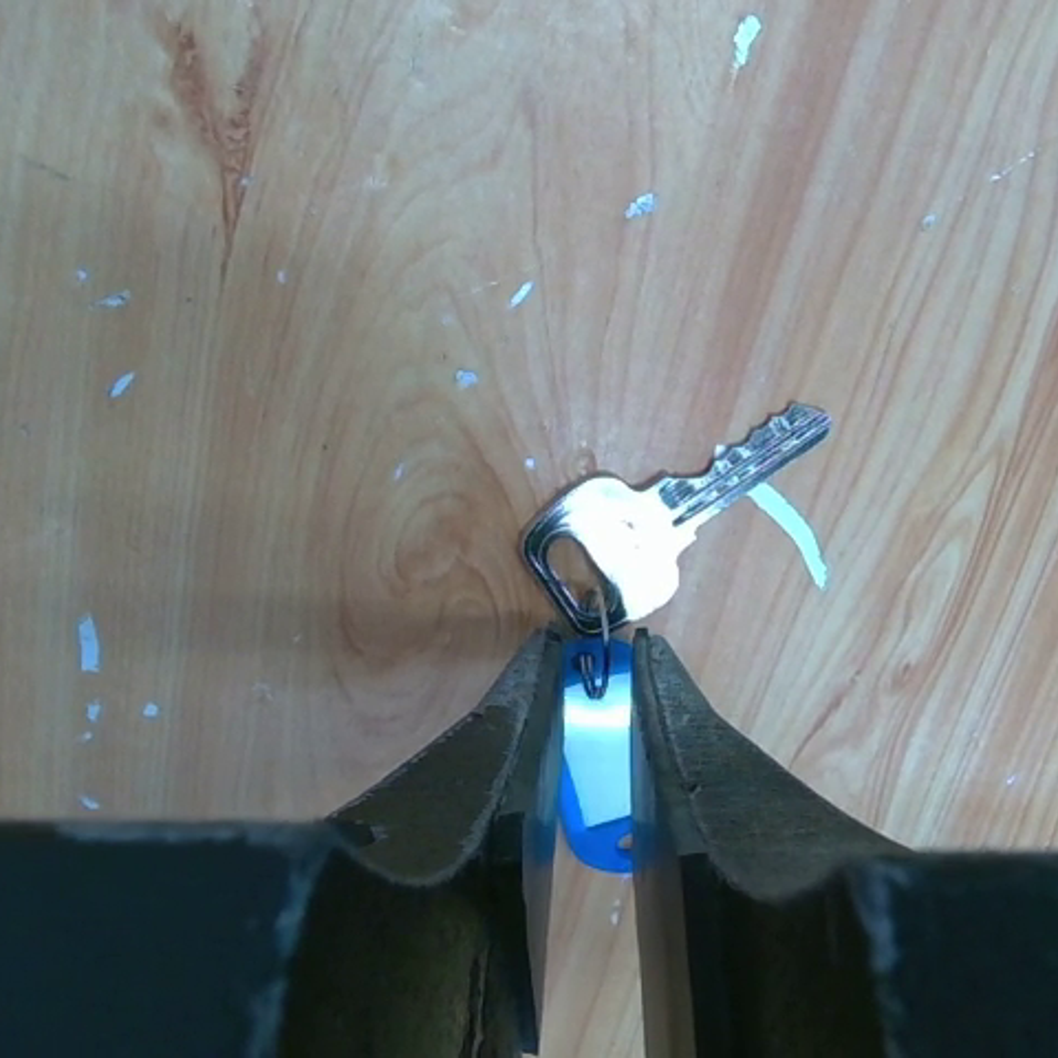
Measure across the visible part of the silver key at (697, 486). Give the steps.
Real size ≈ 5.1 cm
Edge pixels: (551, 594), (807, 406)
Apparent size = sqrt((807 - 551)^2 + (594 - 406)^2) = 318 px
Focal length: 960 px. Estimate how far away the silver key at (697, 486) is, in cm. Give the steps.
Depth = focal length * real size / apparent size = 960 * 5.1 / 318 = 15.4 cm
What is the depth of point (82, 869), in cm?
3.3
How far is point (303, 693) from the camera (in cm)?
14.7
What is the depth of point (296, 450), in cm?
13.4
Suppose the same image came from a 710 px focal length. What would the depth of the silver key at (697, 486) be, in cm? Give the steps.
Depth = focal length * real size / apparent size = 710 * 5.1 / 318 = 11.4 cm
